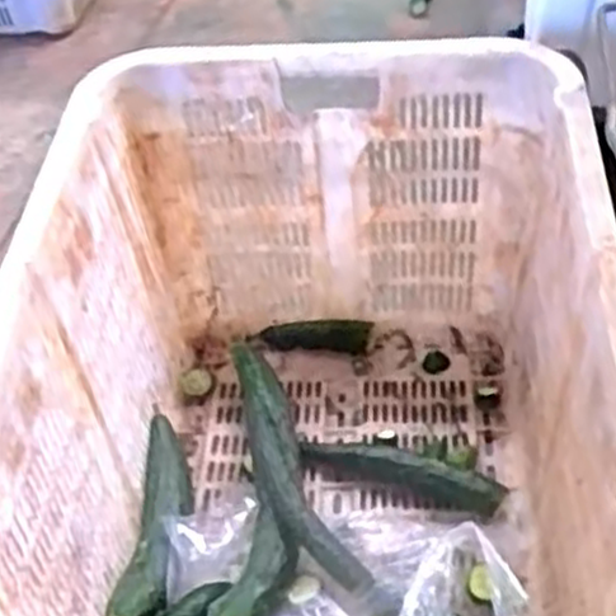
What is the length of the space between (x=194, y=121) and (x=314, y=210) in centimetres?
16.2

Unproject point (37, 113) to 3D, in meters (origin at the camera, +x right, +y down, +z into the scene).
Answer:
(-0.410, -0.293, 1.500)

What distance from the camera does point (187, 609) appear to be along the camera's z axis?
34.16 inches

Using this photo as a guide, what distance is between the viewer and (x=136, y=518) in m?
0.961

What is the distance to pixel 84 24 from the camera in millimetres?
1628

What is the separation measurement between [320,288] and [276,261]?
6.2 cm

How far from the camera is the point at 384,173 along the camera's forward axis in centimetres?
104.0

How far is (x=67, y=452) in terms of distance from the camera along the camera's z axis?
31.26 inches

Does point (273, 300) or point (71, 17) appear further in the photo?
point (71, 17)

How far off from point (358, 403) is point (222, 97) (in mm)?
361

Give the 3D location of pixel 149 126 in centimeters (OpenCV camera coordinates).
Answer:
(-16.1, -18.4, 99.9)

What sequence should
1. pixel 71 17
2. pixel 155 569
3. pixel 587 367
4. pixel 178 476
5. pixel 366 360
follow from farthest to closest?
pixel 71 17 → pixel 366 360 → pixel 178 476 → pixel 155 569 → pixel 587 367

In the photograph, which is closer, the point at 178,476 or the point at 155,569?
the point at 155,569

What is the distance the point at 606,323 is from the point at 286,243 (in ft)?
1.635

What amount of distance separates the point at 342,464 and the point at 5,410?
16.17 inches

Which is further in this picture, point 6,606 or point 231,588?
point 231,588

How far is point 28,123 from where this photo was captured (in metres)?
1.469

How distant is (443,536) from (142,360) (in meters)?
0.364

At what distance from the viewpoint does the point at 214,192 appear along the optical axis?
1062 mm

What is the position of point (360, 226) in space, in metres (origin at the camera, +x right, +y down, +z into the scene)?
(0.059, -0.090, 1.085)

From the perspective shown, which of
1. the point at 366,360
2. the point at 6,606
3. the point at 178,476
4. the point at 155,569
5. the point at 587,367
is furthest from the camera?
the point at 366,360

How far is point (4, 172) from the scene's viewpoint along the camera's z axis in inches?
55.67

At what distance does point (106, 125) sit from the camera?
93.3cm
